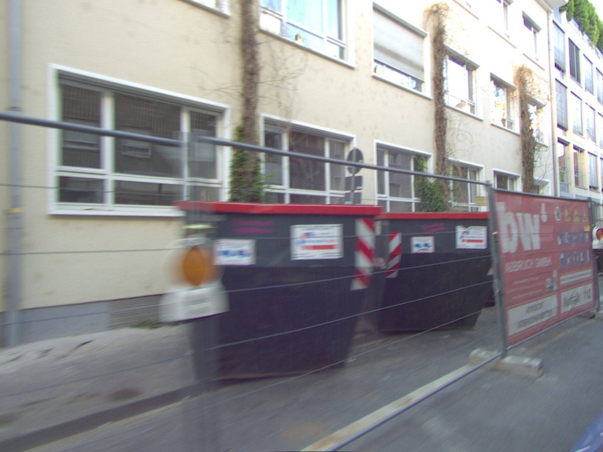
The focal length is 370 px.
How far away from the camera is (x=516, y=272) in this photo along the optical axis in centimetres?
433

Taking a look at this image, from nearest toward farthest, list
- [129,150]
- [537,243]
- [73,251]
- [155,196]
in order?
[537,243] < [73,251] < [155,196] < [129,150]

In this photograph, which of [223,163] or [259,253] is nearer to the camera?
[259,253]

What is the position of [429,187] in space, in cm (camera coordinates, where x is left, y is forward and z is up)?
(-410, 1178, 119)

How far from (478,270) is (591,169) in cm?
2452

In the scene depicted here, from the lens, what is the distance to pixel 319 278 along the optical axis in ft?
28.5

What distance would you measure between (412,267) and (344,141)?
17.7 feet

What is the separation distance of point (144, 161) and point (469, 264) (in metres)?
10.3

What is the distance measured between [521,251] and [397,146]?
7.01 meters

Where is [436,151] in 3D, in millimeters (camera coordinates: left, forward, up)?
(-4437, 12091, 2341)

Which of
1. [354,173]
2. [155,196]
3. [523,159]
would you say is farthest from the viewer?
[523,159]

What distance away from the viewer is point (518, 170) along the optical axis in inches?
639

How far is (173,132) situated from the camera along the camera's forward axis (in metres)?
10.1

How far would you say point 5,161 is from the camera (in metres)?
5.28

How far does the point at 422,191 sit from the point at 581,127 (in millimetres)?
17960

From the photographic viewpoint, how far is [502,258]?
411cm

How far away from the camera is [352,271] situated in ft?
24.7

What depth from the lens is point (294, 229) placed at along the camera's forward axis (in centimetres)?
338

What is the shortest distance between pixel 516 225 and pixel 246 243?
3.36 m

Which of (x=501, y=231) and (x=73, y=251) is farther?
(x=73, y=251)

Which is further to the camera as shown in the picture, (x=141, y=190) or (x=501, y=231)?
(x=141, y=190)

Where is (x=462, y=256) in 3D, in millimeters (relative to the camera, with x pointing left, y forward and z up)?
(-2237, 5128, -408)

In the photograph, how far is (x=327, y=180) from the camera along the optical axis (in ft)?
35.8
